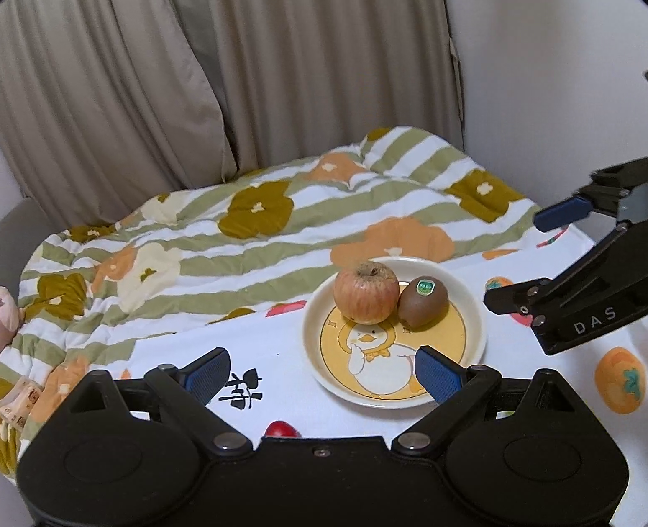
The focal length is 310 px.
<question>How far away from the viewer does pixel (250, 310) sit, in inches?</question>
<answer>Pixel (250, 310) sits about 26.9 in away.</answer>
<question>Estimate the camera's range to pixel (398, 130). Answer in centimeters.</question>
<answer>Looks like 104.6 cm.</answer>
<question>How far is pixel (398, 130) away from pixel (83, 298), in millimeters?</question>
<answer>I'd say 1252 mm.</answer>
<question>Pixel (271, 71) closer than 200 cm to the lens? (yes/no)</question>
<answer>Yes</answer>
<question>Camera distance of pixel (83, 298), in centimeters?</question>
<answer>Depth: 82.0 cm.</answer>
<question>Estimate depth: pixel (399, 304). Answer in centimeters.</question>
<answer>I'd estimate 32.6 cm.</answer>
